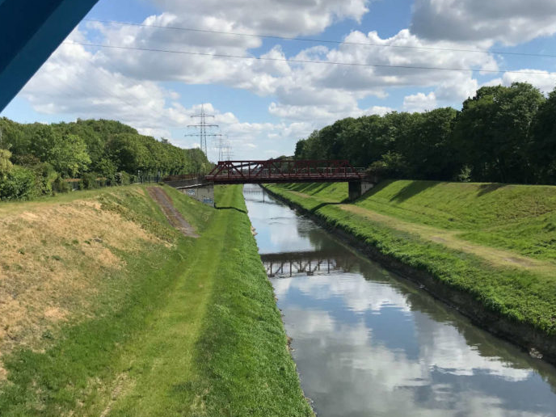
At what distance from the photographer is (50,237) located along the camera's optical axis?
21.3 meters

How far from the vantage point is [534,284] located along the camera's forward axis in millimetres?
21466

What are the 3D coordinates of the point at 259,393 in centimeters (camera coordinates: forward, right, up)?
(1298, -46, -460)

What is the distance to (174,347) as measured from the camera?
1524cm

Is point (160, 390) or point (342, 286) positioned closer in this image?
point (160, 390)

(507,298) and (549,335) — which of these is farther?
(507,298)

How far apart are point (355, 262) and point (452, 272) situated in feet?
37.0

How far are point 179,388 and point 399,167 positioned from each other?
2537 inches

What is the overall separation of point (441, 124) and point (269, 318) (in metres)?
55.9

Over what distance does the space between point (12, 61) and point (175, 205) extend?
150 ft

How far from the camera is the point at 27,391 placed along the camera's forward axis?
1140 centimetres

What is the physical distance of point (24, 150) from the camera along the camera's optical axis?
68.4m

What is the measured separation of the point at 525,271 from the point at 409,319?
601 centimetres

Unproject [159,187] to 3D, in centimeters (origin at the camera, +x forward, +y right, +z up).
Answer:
(5444, -1232, 225)

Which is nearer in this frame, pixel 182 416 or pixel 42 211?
pixel 182 416

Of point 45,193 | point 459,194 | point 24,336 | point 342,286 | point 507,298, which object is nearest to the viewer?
point 24,336

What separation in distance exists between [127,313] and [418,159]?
58.4m

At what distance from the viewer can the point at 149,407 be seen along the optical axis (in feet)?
38.5

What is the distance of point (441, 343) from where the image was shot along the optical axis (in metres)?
19.7

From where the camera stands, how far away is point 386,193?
214 ft

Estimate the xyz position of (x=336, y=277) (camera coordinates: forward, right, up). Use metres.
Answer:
(32.32, 3.72, -4.35)

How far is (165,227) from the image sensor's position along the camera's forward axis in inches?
1405

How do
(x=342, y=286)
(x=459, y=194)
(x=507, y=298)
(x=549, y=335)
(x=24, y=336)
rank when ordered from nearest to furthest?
(x=24, y=336)
(x=549, y=335)
(x=507, y=298)
(x=342, y=286)
(x=459, y=194)
